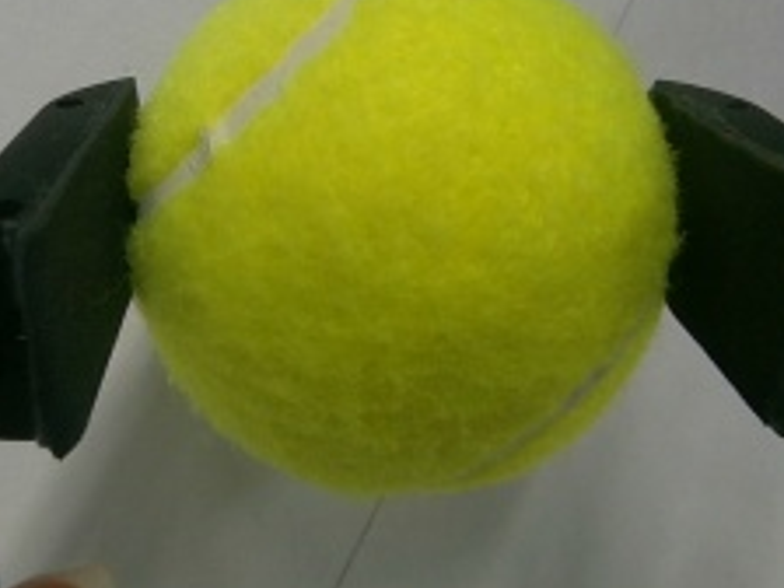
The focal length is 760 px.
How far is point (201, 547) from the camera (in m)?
0.121
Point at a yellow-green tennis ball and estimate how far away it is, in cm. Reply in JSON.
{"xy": [400, 243], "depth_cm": 7.9}
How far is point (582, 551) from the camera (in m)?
0.134
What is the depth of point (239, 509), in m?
0.125
